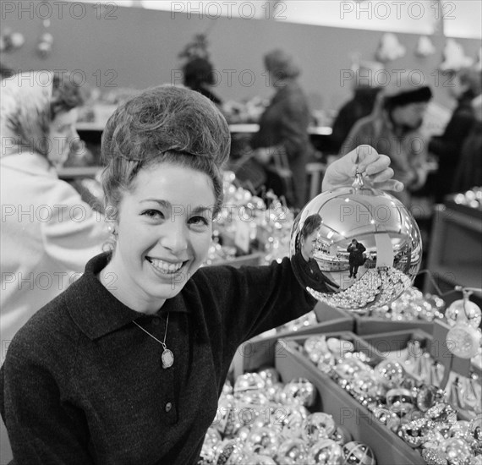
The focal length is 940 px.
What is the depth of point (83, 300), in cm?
149.2
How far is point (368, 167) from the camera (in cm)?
165.3
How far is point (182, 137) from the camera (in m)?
1.46
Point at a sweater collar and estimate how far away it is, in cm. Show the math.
Location: (106, 305)
Opposite edges: (69, 296), (188, 312)
Apparent size = sqrt((188 - 69)^2 + (312 - 296)^2) = 120 px
Real size: about 19.0 cm
Depth = focal length * real size / apparent size = 940 * 19.0 / 120 = 148.8 cm
